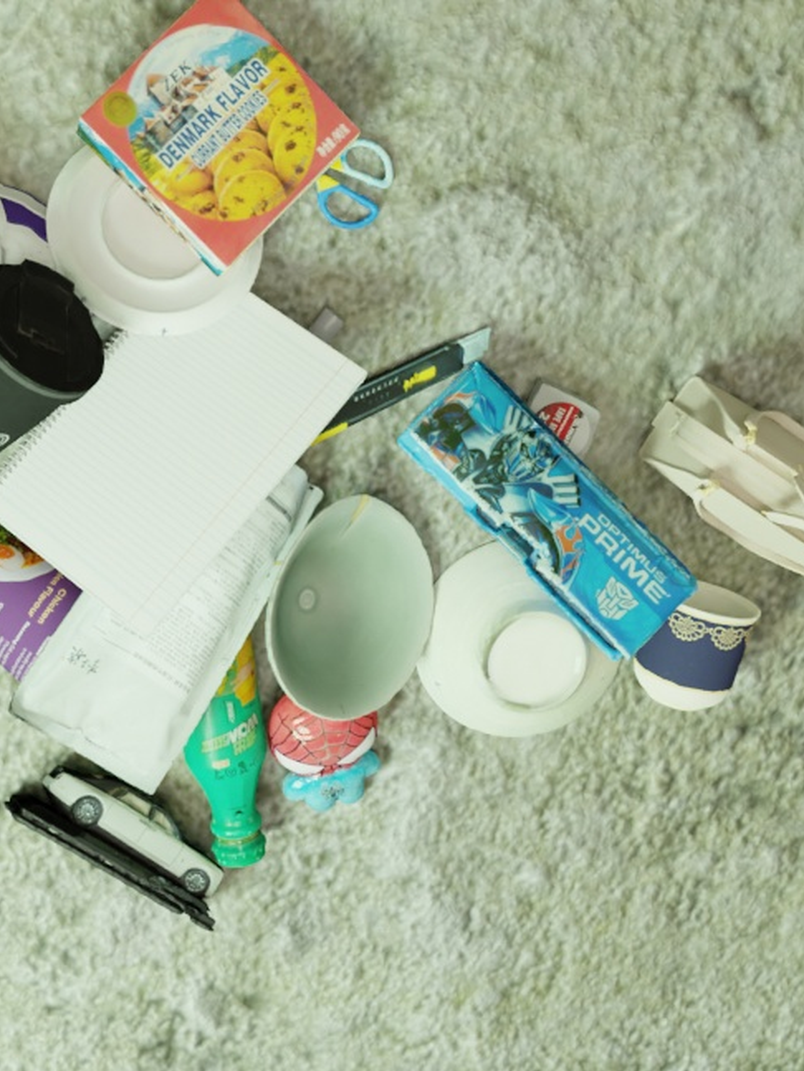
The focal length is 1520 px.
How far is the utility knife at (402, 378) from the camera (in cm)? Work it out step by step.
Edges: (314, 439), (487, 350)
True span parallel to the image plane ≈ 15.0 cm
Apparent span = √((487 - 314)² + (439 - 350)²) = 195 px
Depth = focal length × true span / apparent span = 1520 × 15.0 / 195 = 116.9 cm
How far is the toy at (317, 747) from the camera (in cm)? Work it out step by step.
Edges: (282, 695), (358, 802)
True span parallel to the image plane ≈ 10.7 cm
Apparent span = √((358 - 282)² + (802 - 695)²) = 131 px
Depth = focal length × true span / apparent span = 1520 × 10.7 / 131 = 124.2 cm
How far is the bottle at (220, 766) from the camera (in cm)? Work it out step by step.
Edges: (250, 633), (250, 865)
True span parallel to the image plane ≈ 18.8 cm
Apparent span = 865 - 633 = 232 px
Depth = focal length × true span / apparent span = 1520 × 18.8 / 232 = 123.2 cm
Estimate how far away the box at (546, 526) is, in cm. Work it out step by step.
Edges: (436, 397), (663, 624)
True span parallel to the image plane ≈ 24.3 cm
Apparent span = √((663 - 436)² + (624 - 397)²) = 321 px
Depth = focal length × true span / apparent span = 1520 × 24.3 / 321 = 115.1 cm
